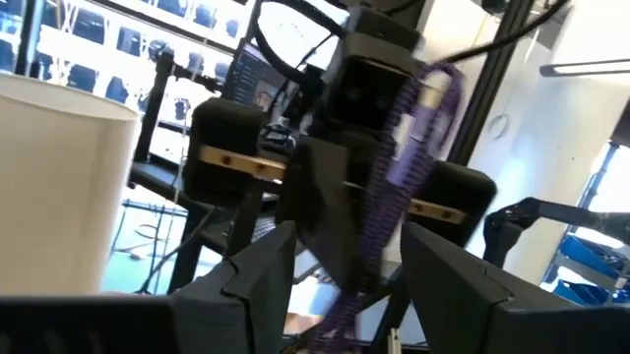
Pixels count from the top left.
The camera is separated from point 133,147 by 0.38 m.
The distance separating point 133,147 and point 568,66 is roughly 3.37 m.
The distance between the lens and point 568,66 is 2.64 m.
